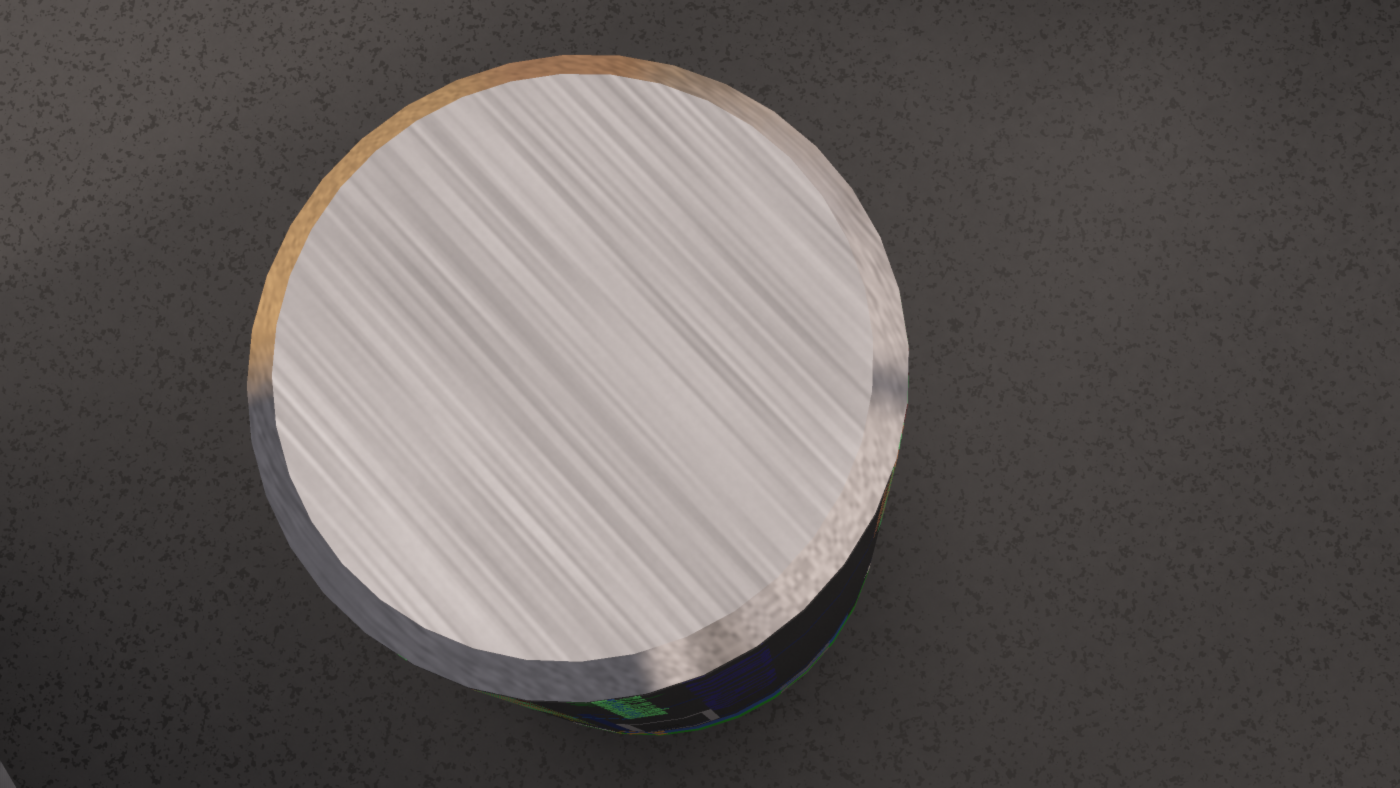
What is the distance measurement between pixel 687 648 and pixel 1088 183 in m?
0.153

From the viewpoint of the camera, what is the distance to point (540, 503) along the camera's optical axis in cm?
19.6

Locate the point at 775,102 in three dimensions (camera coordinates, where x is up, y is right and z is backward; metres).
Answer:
(0.051, 0.013, -0.321)

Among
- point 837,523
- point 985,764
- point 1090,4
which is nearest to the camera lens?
point 837,523

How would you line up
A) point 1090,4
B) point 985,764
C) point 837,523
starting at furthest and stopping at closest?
point 1090,4 → point 985,764 → point 837,523

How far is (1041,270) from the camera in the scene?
31.1cm

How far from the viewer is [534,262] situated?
0.202 meters

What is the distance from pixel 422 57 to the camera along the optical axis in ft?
1.071

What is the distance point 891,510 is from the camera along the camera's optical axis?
30.4 cm

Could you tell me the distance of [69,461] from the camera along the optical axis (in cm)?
31.4

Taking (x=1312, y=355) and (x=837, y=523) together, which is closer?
(x=837, y=523)

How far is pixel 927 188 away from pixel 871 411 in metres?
0.127

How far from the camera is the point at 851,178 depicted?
0.317 m

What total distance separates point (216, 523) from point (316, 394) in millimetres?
120

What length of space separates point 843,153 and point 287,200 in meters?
0.098

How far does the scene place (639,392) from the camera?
198 mm

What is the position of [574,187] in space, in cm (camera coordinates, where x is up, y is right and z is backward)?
(2.3, -1.4, -20.3)

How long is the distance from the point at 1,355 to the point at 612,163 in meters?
0.162

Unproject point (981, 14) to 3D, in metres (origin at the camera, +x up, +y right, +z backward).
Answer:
(0.067, 0.050, -0.322)

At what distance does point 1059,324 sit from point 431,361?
14.2 centimetres

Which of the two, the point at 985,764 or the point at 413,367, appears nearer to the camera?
the point at 413,367

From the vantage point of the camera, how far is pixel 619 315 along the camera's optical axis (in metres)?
0.200

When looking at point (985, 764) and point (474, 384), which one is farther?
point (985, 764)
